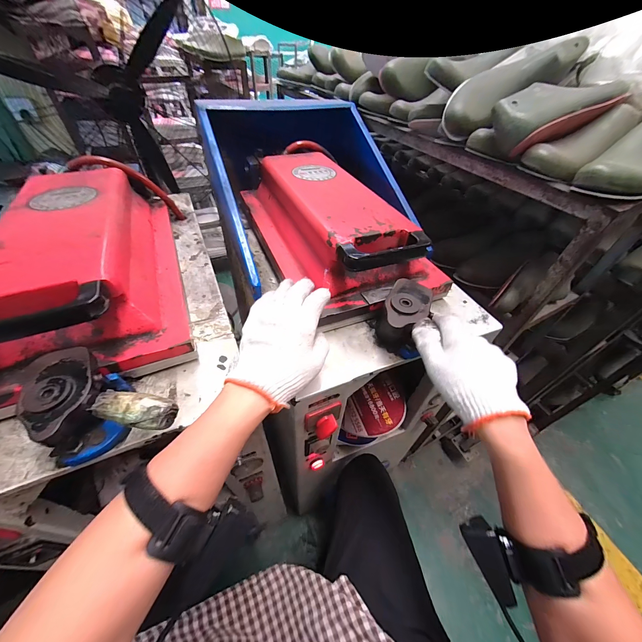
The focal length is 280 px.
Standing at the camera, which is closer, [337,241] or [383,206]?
[337,241]

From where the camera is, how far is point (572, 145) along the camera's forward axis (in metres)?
0.454

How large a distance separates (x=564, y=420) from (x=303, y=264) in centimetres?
162.9

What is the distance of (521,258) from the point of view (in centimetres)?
59.8

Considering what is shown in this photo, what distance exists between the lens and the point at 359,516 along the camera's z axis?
563 millimetres

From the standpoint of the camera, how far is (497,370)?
1.069 ft

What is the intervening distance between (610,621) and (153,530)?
36.9cm

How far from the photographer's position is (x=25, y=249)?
14.49 inches

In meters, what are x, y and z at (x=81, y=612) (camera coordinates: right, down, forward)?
(-0.153, 0.186, 0.178)

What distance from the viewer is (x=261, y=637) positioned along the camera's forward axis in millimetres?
468

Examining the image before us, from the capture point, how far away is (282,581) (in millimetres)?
512

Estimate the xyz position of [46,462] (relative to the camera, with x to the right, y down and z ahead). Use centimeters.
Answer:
(-31.3, 16.2, 31.8)

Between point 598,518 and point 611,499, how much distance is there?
11.6 cm

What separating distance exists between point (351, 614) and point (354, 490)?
0.214 meters

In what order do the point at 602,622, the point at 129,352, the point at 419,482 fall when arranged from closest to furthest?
the point at 602,622 → the point at 129,352 → the point at 419,482

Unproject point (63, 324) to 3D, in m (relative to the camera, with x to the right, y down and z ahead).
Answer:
(-0.291, 0.004, 0.316)

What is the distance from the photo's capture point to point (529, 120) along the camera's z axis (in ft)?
1.375

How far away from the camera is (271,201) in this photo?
2.114 feet

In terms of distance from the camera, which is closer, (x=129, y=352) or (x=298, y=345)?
(x=298, y=345)

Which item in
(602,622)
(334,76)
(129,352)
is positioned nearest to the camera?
(602,622)

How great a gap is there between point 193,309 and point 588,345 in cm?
92.6

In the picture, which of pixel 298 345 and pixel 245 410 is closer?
pixel 245 410

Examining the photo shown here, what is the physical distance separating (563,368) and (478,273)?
0.444 meters
